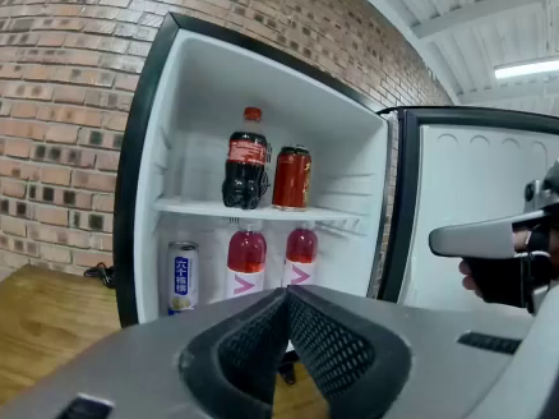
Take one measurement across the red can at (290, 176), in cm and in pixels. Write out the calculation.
Physical size: about 6.1 cm
Edge pixels: (274, 175), (309, 179)
Size in pixels = sqrt((309 - 274)^2 + (179 - 175)^2) = 35 px
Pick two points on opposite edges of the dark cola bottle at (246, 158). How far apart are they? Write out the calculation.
Physical size: about 6.0 cm
Edge pixels: (227, 158), (267, 158)
Size in pixels = 267 - 227 = 40 px
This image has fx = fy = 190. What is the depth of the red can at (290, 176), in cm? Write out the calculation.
Depth = focal length * physical size / size in pixels = 190 * 6.1 / 35 = 33.1 cm
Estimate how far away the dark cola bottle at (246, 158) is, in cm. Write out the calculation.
Depth = focal length * physical size / size in pixels = 190 * 6.0 / 40 = 28.5 cm
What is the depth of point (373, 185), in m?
0.354
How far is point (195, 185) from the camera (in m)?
0.371
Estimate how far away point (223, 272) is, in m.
0.407
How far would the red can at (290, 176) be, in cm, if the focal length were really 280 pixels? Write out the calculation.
Depth = focal length * physical size / size in pixels = 280 * 6.1 / 35 = 48.8 cm
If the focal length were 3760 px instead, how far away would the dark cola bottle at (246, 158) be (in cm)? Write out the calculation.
Depth = focal length * physical size / size in pixels = 3760 * 6.0 / 40 = 564.0 cm
